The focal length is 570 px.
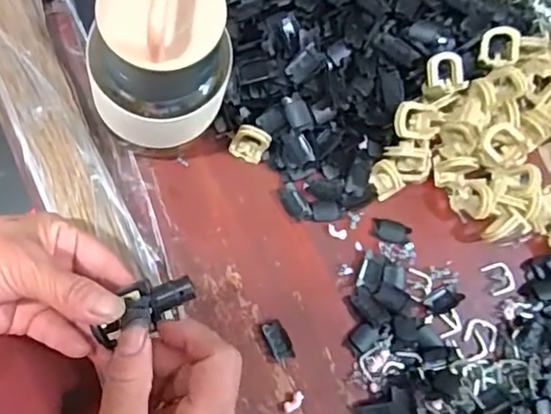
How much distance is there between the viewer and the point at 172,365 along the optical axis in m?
0.258

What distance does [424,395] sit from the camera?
1.140 ft

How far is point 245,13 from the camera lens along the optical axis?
1.201 feet

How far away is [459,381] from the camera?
1.173 ft

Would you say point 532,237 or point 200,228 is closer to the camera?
point 200,228

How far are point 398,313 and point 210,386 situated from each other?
157mm

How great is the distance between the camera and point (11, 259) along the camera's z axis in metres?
0.245

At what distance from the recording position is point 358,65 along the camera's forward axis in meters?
0.366

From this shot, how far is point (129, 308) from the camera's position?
0.254 m

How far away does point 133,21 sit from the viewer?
0.252m

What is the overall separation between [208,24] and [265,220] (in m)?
0.136

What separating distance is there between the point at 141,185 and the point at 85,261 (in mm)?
80

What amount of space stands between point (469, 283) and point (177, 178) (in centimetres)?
19.4

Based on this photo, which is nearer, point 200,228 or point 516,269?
point 200,228

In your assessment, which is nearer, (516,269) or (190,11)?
(190,11)

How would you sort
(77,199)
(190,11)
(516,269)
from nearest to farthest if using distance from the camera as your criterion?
(190,11) < (77,199) < (516,269)

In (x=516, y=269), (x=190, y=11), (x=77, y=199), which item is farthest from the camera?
(x=516, y=269)

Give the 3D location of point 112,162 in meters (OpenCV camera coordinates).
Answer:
(-0.104, -0.028, 0.344)

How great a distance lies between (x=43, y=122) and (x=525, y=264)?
1.024 feet

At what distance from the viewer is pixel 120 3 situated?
0.253 metres

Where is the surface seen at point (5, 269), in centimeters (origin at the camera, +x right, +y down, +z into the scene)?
(-12.5, 2.9, 24.3)

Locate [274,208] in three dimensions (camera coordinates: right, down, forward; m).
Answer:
(-0.004, 0.001, 0.364)

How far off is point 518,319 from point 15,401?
0.324m
